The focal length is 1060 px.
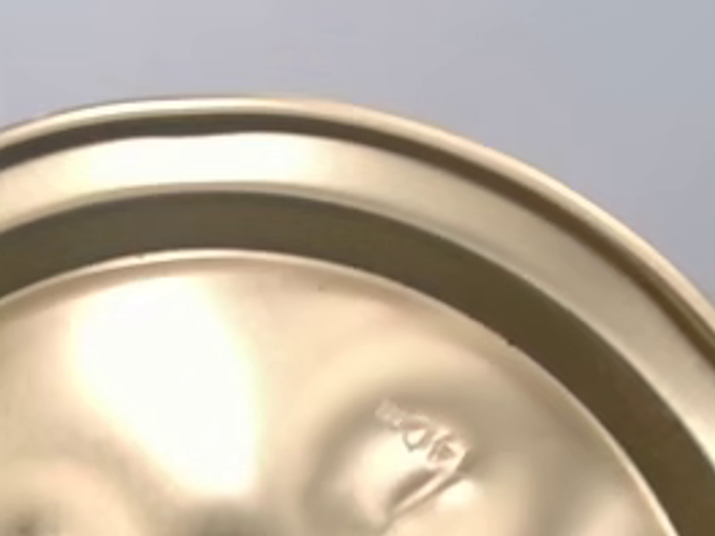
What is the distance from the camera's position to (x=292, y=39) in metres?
0.38

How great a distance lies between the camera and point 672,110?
0.42 m

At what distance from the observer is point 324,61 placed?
38.1cm

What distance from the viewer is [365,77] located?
38.6 cm
